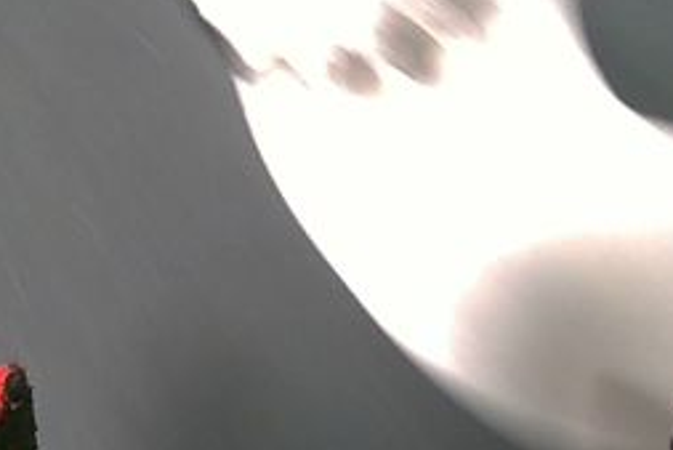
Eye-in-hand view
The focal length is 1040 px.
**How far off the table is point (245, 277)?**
Its height is 0 millimeters.

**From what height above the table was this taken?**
It's 143 millimeters up.

